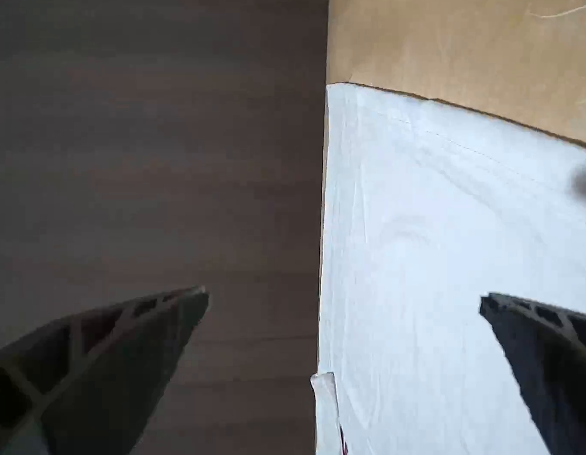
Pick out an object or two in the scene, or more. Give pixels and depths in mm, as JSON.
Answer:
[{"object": "shirt", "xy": [426, 261], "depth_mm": 262}]

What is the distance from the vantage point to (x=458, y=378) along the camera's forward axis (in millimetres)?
229

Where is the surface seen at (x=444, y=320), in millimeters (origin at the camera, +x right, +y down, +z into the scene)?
(88, 57, 244)

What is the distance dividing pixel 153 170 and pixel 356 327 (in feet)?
2.540

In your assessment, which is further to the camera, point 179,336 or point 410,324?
point 410,324

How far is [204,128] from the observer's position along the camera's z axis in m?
1.017

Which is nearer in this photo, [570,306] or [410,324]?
[570,306]

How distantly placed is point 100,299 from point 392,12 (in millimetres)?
1114

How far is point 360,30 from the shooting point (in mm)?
372

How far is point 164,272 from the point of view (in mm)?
1154

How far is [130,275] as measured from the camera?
114.7cm

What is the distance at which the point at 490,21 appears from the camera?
177mm

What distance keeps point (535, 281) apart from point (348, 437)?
1.308ft

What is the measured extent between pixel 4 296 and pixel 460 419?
1262mm

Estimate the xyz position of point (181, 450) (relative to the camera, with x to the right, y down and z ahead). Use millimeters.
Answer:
(-371, 733, 1407)

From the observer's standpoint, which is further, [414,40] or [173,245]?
[173,245]

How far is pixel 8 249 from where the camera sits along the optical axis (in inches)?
42.59

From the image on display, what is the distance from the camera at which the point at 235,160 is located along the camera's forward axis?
1.056 meters
